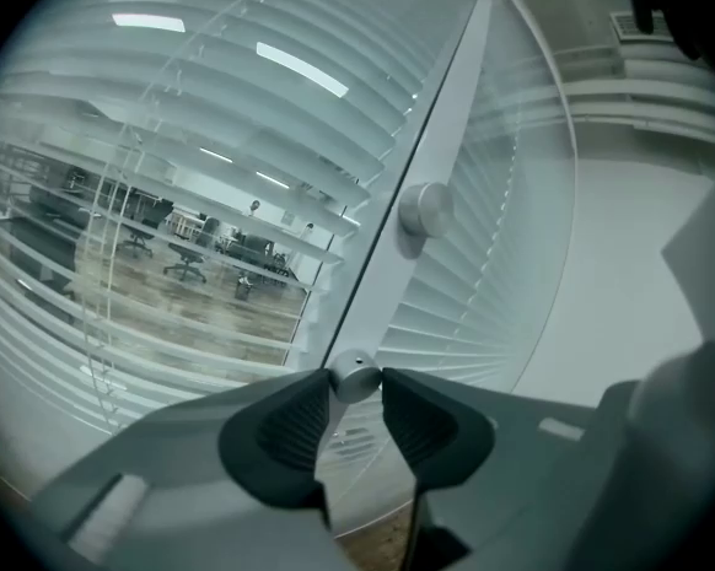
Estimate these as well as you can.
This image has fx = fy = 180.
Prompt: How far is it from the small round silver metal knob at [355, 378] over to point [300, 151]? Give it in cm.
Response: 12.9 cm

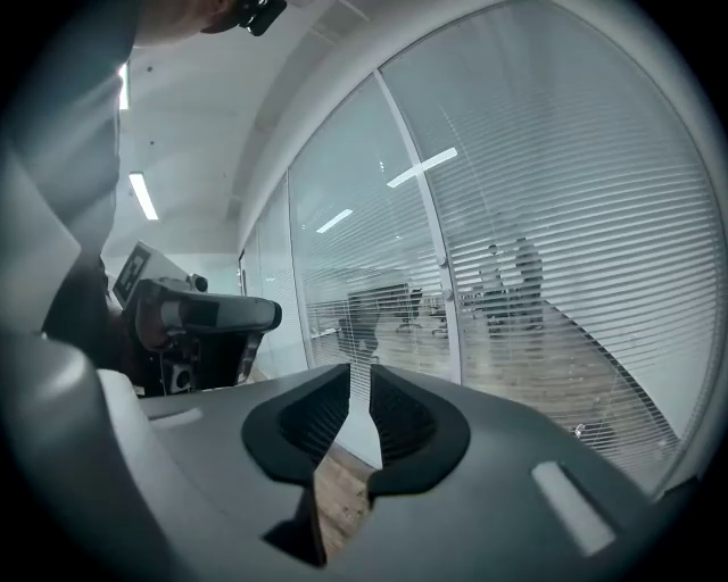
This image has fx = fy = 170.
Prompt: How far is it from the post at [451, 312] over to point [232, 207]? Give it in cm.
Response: 326.2 cm

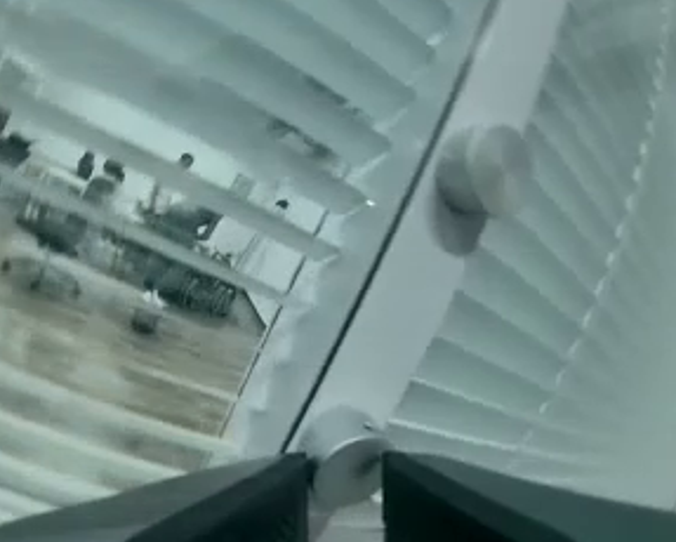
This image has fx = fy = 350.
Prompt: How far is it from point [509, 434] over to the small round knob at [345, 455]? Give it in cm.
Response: 14.3 cm

